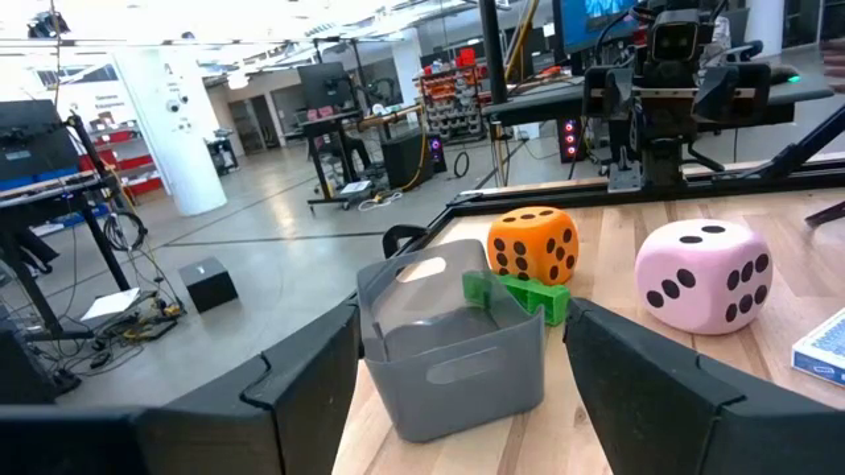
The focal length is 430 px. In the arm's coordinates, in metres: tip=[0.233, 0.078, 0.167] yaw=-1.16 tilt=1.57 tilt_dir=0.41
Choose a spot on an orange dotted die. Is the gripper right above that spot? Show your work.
Orange dotted die: at (532, 238)
Where the gripper would land: below the picture
Offset right in the picture ≈ 0.079 m
Offset up in the picture ≈ 0.347 m
Picture right, in the arm's axes = (cos(yaw), sin(yaw)) = (cos(-1.16), sin(-1.16)) = (0.399, -0.917)
Picture up, in the arm's axes = (-sin(yaw), cos(yaw)) = (0.917, 0.399)
Move = offset right × picture right + offset up × picture up = 0.079 × (0.399, -0.917) + 0.347 × (0.917, 0.399) = (0.350, 0.066) m
Goal = tip + move = (0.233, 0.078) + (0.350, 0.066) = (0.583, 0.144) m
Length of the move = √(0.350² + 0.066²) = 0.356 m
Lined up (within 0.02 m)? 0.356 ≥ 0.02, so no
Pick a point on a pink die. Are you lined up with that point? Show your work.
Pink die: at (703, 257)
Where the gripper would land: below the picture
Offset right in the picture ≈ 0.189 m
Offset up in the picture ≈ 0.221 m
Picture right, in the arm's axes = (cos(yaw), sin(yaw)) = (cos(-1.16), sin(-1.16)) = (0.399, -0.917)
Picture up, in the arm's axes = (-sin(yaw), cos(yaw)) = (0.917, 0.399)
Move = offset right × picture right + offset up × picture up = 0.189 × (0.399, -0.917) + 0.221 × (0.917, 0.399) = (0.278, -0.085) m
Goal = tip + move = (0.233, 0.078) + (0.278, -0.085) = (0.511, -0.007) m
Length of the move = √(0.278² + (-0.085)²) = 0.291 m
Lined up (within 0.02 m)? 0.291 ≥ 0.02, so no
